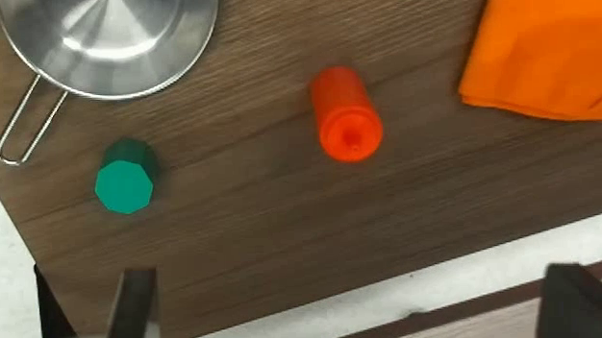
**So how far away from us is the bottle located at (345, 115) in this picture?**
40.3 cm

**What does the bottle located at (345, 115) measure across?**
3.5 cm

